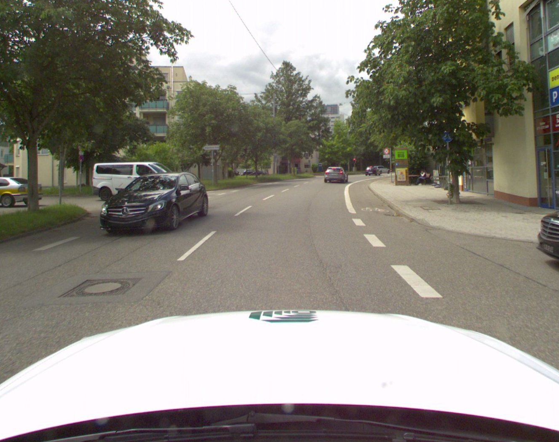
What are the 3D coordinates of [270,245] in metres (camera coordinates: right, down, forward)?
(-0.18, 0.44, 7.99)

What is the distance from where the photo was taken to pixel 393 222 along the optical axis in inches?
476

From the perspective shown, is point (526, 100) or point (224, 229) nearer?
point (224, 229)

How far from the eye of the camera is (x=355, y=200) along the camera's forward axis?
19774mm

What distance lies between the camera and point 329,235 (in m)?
9.42

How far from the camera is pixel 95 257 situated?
7.57 m

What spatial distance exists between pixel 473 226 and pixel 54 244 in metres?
10.4

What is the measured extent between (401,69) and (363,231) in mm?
8121

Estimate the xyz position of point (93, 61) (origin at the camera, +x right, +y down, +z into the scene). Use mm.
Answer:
(-5608, -4714, 11702)

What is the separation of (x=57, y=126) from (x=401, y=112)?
13.4 meters

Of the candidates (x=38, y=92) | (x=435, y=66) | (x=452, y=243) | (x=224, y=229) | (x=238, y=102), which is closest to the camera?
(x=452, y=243)

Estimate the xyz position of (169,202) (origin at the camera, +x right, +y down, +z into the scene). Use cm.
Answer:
(-275, -48, 1027)

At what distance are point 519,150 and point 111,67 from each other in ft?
51.2

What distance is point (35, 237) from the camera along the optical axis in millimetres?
10653

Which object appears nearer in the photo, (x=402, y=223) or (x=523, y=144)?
(x=402, y=223)

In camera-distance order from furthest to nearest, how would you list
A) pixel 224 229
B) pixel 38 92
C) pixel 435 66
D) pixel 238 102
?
pixel 238 102, pixel 435 66, pixel 38 92, pixel 224 229

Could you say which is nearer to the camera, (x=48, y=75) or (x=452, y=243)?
(x=452, y=243)

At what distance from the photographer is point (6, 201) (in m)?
18.8

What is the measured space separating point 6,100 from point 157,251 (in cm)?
1131

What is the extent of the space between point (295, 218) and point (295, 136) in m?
46.1

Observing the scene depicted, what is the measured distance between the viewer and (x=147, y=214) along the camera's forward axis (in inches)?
385

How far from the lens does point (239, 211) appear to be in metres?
14.6

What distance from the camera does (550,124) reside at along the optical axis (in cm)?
1431
